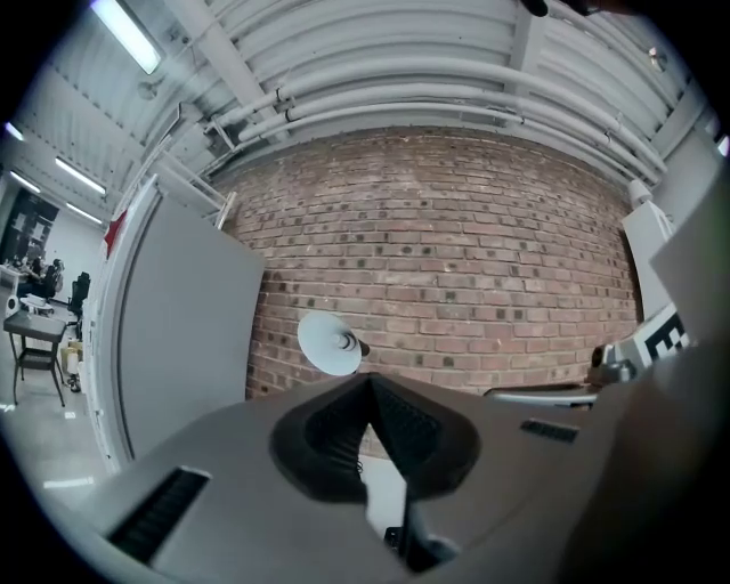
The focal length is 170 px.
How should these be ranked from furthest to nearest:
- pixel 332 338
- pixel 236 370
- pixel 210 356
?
pixel 236 370 → pixel 210 356 → pixel 332 338

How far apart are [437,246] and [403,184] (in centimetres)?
37.2

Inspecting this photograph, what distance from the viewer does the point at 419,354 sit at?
562 mm

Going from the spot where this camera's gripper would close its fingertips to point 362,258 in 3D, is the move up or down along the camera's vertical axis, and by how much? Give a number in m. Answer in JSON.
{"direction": "up", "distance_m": 0.189}

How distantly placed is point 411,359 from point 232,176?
1940 millimetres

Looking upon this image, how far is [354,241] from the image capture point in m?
0.71

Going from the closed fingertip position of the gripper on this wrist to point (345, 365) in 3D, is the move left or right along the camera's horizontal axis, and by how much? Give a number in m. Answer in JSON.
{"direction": "left", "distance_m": 0.050}

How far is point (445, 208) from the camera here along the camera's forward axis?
0.67 metres

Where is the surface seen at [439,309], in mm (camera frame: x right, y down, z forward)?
(264, 64, 584)

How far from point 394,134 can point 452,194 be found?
624 mm

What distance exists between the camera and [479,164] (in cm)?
69.5

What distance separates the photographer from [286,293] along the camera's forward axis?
0.72 metres

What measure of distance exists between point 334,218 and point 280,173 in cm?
65.6

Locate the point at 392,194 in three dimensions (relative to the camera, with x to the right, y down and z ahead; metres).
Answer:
(0.127, -0.456, 0.738)

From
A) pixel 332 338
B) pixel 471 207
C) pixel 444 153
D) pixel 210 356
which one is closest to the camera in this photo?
pixel 332 338

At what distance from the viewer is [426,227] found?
66.8 cm

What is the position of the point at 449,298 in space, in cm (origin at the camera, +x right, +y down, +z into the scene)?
(30.4, 2.4, 58.6)

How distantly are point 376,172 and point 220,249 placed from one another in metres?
0.79

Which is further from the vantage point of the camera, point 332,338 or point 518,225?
point 518,225

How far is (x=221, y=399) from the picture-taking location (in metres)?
0.46

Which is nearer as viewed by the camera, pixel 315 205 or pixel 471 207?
pixel 471 207

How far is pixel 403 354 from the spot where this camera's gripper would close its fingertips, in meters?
0.51

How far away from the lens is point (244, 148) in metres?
1.03

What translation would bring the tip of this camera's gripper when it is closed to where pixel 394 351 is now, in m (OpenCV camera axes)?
(0.091, 0.158, 0.470)

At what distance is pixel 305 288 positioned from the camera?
2.317 feet

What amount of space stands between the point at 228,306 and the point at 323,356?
1.456ft

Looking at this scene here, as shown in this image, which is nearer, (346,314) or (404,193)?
(346,314)
